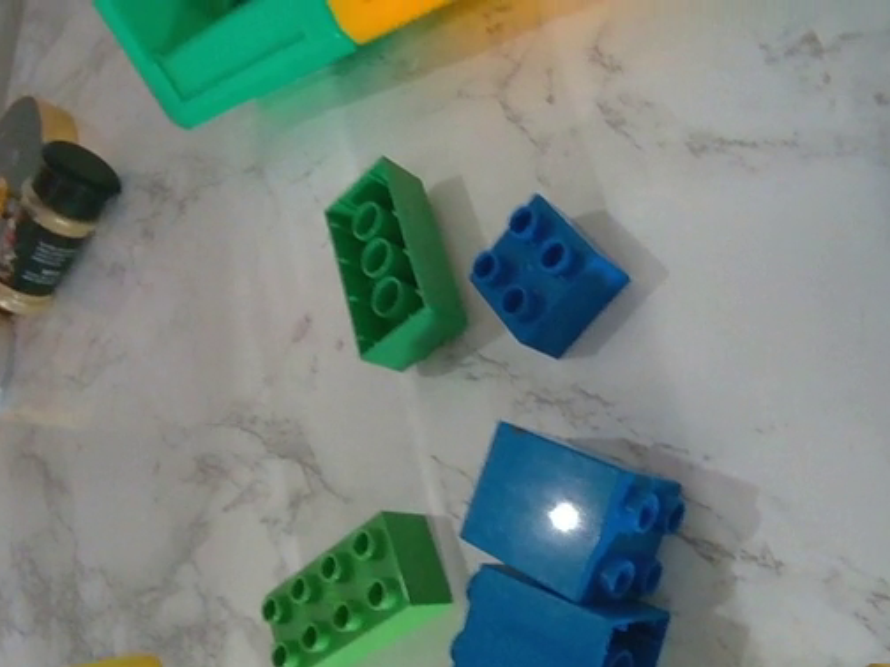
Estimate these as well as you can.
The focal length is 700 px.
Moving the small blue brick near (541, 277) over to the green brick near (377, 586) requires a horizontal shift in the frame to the left.
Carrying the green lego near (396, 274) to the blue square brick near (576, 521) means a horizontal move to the right in the frame.
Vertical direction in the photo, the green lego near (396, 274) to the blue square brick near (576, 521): down.
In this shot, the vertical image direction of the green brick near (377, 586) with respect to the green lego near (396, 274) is down.
